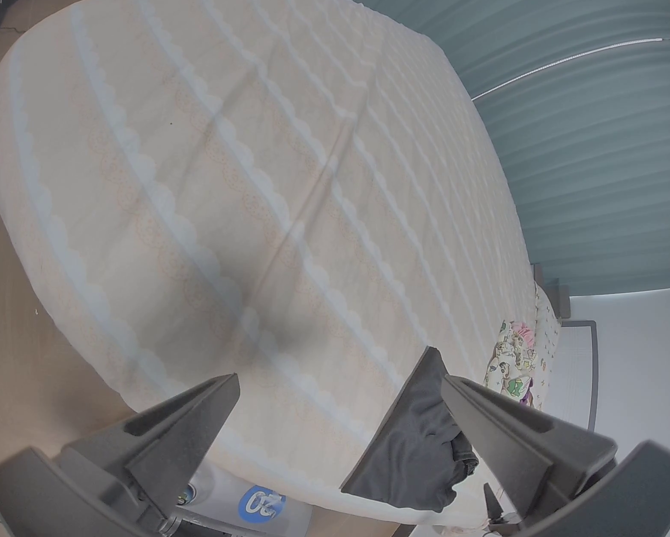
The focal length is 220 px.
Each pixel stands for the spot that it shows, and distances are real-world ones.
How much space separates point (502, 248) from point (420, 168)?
0.526 m

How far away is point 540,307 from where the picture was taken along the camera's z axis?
106.9 centimetres

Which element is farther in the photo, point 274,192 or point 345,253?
point 345,253

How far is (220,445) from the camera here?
13.2 centimetres

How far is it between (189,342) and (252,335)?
0.151 ft

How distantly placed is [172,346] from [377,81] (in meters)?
0.451

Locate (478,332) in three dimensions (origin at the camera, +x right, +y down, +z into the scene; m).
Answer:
(0.320, 0.143, 0.432)

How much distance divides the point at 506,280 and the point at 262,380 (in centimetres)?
79.5

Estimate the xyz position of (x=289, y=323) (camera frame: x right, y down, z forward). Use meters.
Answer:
(-0.038, 0.046, 0.180)

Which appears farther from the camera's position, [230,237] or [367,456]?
[367,456]

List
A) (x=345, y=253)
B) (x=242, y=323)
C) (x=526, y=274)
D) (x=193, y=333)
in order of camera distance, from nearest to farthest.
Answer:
(x=193, y=333) < (x=242, y=323) < (x=345, y=253) < (x=526, y=274)

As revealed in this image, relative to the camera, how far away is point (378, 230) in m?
0.258

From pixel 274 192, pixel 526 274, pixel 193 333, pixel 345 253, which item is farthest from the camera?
pixel 526 274

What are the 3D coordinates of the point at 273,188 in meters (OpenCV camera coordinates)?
(-0.053, -0.069, 0.183)

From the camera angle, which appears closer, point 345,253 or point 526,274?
point 345,253

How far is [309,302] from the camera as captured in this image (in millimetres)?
194

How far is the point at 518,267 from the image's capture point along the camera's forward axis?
822mm

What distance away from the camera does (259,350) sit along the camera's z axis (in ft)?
0.530

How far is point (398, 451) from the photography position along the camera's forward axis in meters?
0.218

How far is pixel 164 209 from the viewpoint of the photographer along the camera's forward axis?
129 mm

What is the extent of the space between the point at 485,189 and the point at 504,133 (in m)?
0.944

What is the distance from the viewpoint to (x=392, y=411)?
242 millimetres

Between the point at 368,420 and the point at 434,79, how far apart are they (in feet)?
2.809
